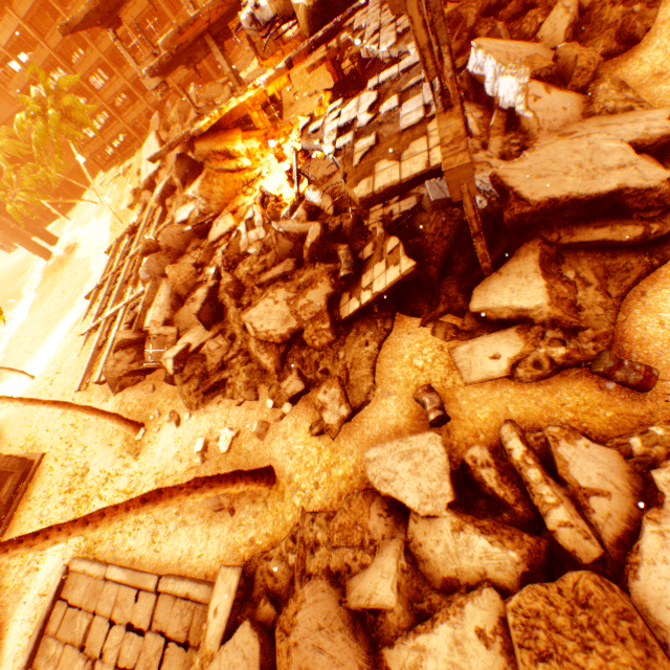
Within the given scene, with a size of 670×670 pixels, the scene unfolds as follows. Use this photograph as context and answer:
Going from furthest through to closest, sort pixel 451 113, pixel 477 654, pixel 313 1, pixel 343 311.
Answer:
pixel 343 311, pixel 451 113, pixel 477 654, pixel 313 1

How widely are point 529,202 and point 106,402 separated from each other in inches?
790

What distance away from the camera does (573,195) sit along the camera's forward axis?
693cm

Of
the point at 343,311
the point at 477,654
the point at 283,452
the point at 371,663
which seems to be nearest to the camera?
the point at 477,654

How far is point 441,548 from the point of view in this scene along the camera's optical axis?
6004mm

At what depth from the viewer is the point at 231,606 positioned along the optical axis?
7.36 meters

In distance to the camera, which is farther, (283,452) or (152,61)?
(152,61)

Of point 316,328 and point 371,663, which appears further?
point 316,328

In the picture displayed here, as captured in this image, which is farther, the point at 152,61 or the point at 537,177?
the point at 152,61

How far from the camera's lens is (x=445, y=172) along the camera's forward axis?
5785 mm

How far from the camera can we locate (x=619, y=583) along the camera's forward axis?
473 cm

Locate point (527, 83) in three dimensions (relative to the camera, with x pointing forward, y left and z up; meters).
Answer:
(9.84, -5.64, 7.39)

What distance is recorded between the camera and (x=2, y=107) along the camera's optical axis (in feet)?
168

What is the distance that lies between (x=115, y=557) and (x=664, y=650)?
13486 millimetres

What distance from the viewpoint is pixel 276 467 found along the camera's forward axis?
9.30m

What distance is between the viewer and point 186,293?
53.5 feet

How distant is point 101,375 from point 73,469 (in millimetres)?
4729

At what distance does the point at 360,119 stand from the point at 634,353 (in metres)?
8.18

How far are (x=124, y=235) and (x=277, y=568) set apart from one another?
3080cm

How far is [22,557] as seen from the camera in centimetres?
1432

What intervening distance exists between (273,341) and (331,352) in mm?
1863

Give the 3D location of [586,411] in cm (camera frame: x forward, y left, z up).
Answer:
(673, -506, -155)

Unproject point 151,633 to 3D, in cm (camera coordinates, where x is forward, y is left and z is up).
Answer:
(866, 475, -773)
